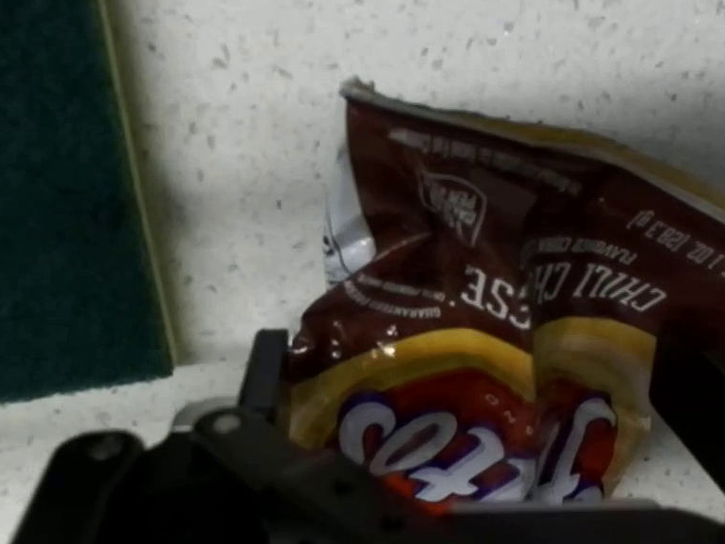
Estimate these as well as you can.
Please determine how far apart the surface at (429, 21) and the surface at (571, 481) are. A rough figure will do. Straight line: 13 cm.
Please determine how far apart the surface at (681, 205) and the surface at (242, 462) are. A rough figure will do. Straight line: 12 cm.
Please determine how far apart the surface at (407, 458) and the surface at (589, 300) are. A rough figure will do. Straight line: 6 cm.
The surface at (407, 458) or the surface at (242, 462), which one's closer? The surface at (242, 462) is in front.
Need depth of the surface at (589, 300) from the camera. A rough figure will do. Around 17 cm.
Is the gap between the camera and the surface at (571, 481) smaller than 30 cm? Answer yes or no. yes
